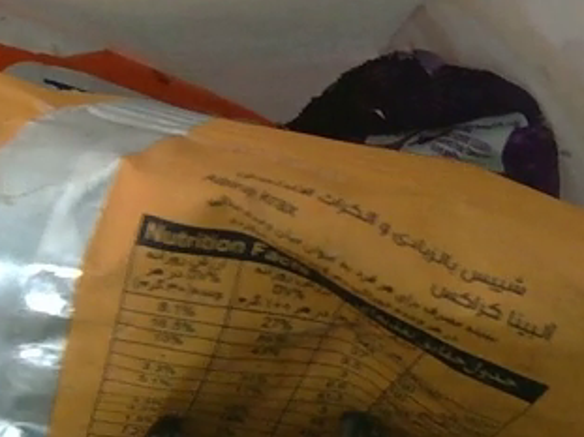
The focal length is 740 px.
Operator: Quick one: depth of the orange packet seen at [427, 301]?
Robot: ~8.2 cm.
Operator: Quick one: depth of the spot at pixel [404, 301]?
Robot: ~8.2 cm.
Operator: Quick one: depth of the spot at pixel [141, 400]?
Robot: ~9.0 cm.
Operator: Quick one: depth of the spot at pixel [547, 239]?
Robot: ~8.2 cm.
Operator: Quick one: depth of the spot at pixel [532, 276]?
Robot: ~8.1 cm.
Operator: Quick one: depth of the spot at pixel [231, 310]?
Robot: ~8.6 cm.
